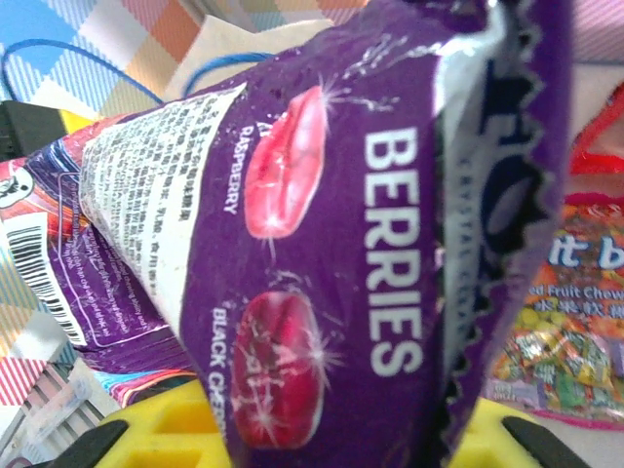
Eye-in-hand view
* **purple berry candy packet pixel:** (322, 245)
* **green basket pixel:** Not in frame
